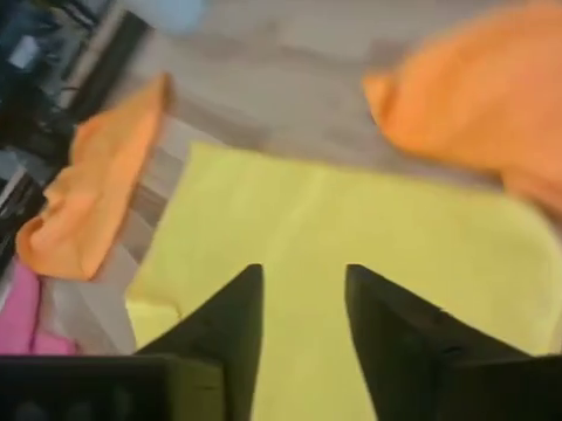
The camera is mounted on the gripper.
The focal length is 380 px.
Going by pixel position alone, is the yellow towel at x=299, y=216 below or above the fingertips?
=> Above
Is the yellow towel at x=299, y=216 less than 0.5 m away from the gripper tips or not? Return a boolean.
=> True
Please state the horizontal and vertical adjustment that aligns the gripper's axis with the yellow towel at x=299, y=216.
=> Right: 0.017 m, down: 0.070 m
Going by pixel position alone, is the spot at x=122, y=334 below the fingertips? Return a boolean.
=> True
